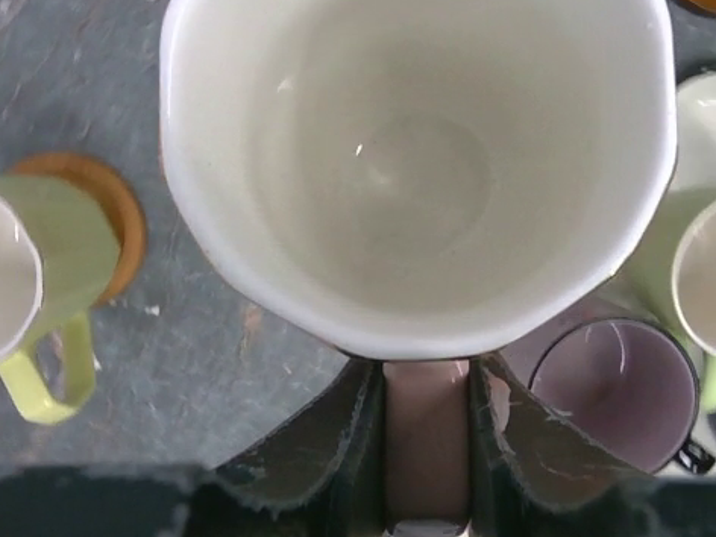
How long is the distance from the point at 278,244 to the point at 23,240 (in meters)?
0.20

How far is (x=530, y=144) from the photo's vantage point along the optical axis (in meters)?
0.13

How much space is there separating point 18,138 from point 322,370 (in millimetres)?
217

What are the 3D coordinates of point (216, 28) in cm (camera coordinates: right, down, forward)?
(-2.2, -3.7, 10.4)

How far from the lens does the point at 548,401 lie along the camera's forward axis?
39.6cm

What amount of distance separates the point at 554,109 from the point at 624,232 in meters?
0.04

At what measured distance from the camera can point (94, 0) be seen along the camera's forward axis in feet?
1.24

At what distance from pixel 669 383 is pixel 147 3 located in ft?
1.16

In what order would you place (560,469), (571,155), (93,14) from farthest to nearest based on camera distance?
(93,14)
(571,155)
(560,469)

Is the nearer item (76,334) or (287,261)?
(287,261)

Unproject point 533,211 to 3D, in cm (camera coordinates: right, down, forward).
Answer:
(3.6, -1.2, 13.2)

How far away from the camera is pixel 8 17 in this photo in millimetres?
382

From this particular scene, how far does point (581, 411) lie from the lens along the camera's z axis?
0.39 m

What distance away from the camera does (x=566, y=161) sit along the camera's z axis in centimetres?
12.2

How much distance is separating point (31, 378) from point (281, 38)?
0.777 ft

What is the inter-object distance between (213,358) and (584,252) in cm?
33.5

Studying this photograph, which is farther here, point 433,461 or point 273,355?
point 273,355

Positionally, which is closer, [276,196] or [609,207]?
[609,207]

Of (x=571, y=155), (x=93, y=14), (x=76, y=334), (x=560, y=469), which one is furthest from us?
(x=93, y=14)

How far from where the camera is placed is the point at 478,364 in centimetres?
11.4

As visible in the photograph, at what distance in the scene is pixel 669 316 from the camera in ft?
0.98

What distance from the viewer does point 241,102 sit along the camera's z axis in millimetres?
114

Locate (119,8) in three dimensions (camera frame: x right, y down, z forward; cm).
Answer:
(-13.2, -14.5, 37.9)
